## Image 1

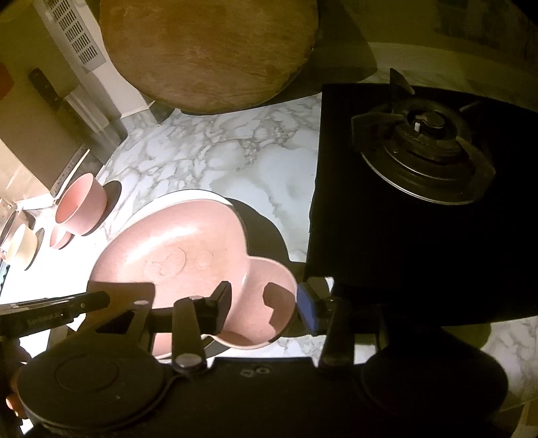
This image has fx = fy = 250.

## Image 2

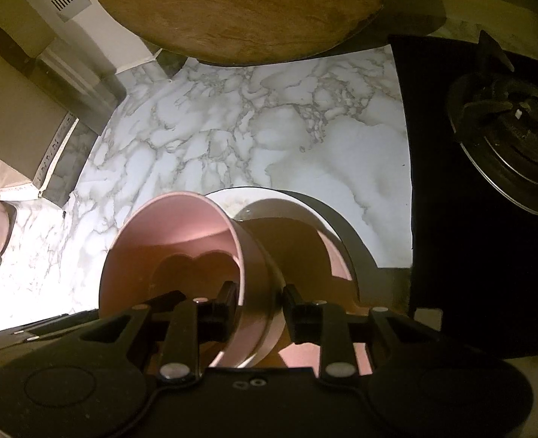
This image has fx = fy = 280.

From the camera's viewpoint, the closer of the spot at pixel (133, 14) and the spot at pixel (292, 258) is the spot at pixel (292, 258).
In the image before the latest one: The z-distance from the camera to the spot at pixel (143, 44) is 301 millimetres.
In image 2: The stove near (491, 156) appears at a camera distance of 197 millimetres.
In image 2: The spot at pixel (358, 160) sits 260 millimetres from the camera.
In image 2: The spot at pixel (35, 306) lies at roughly 322 millimetres from the camera.
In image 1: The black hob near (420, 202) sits 222 millimetres from the camera.
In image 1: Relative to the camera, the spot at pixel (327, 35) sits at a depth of 368 millimetres.
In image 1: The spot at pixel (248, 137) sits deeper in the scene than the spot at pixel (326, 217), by 121 millimetres.
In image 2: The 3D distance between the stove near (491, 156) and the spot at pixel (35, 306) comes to 635 millimetres.
